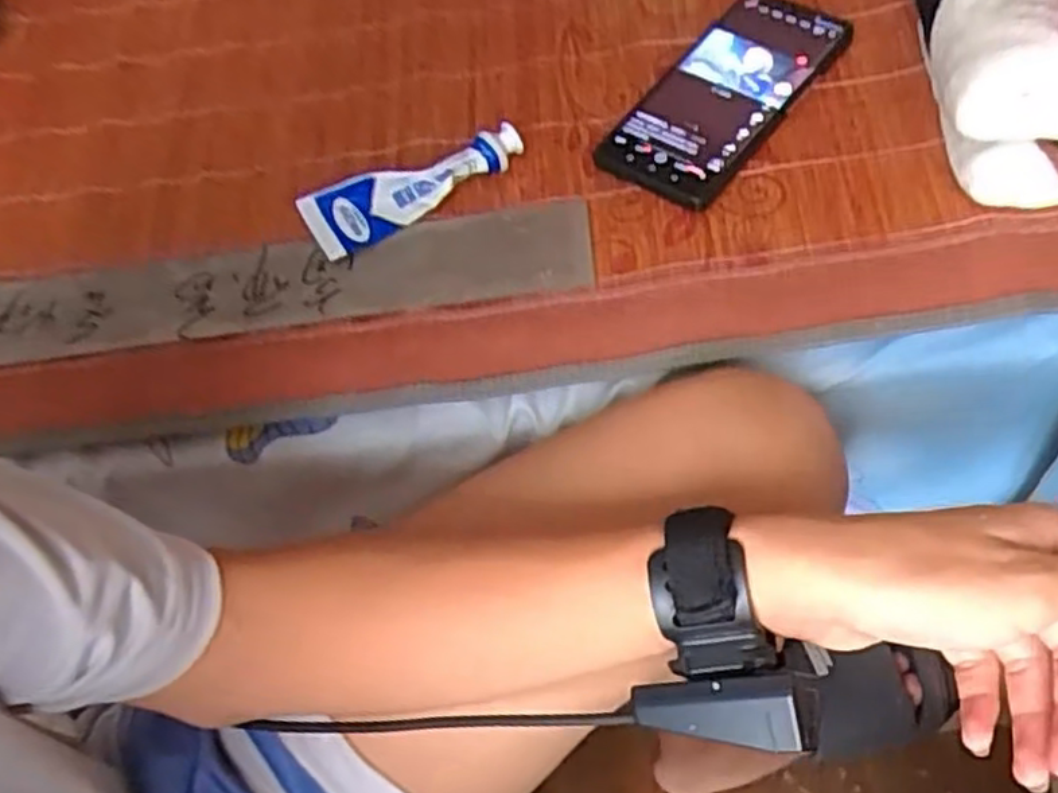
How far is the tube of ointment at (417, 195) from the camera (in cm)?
49.6
